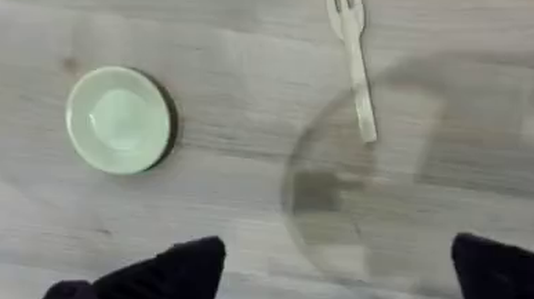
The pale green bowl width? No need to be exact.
Approximately 0.08 m
